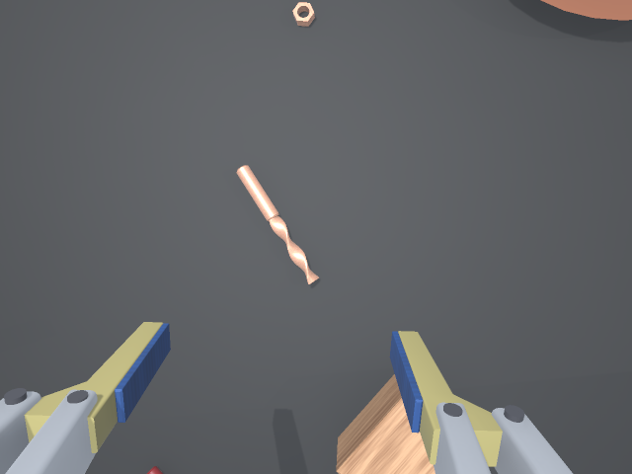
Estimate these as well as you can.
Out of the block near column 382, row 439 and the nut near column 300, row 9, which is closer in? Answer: Going with the block.
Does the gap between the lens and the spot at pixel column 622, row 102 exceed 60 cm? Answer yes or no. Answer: No
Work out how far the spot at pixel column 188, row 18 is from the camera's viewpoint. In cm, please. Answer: Its depth is about 30.8 cm.
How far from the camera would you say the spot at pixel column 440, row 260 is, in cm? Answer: That's 28.7 cm.
